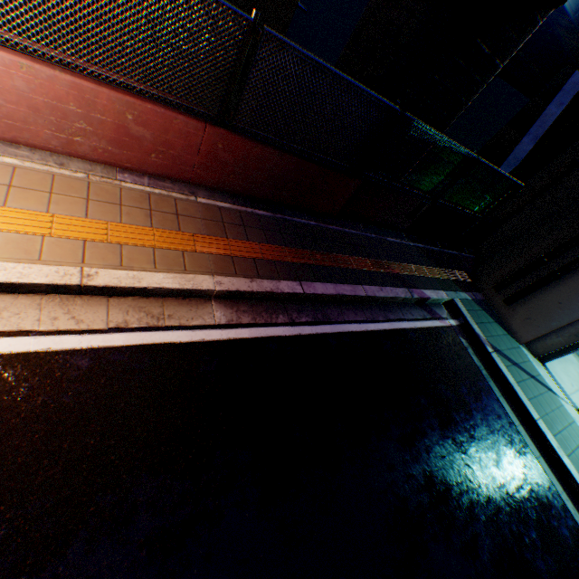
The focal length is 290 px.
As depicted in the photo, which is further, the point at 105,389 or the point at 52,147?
the point at 52,147

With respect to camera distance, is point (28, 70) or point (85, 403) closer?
point (85, 403)

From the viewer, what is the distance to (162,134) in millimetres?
3795

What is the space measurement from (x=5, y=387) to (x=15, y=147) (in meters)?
2.84

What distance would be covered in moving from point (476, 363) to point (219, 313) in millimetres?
5469

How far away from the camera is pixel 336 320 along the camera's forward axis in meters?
4.71

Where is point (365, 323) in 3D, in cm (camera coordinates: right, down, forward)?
(133, 59, 505)

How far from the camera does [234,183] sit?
4.74 meters

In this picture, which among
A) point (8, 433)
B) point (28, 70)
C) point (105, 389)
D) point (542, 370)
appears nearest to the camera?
point (8, 433)

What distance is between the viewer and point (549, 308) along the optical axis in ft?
21.9

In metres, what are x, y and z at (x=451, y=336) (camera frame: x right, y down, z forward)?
(3.48, 1.02, 6.20)

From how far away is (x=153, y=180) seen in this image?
13.8ft

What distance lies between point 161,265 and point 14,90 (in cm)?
227

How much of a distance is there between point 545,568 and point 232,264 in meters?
5.87

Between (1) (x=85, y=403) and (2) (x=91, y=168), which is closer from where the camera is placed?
(1) (x=85, y=403)

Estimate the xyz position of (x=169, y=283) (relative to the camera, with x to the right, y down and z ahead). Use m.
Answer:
(-1.40, -0.07, 3.37)

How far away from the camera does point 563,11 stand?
15.4 meters

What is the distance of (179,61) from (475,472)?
1859 cm

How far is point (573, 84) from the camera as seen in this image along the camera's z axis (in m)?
27.0

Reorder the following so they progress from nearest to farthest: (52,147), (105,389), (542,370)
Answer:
(105,389)
(52,147)
(542,370)

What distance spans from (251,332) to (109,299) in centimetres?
164

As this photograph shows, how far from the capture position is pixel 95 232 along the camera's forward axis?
3283mm

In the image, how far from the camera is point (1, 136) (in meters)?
3.30
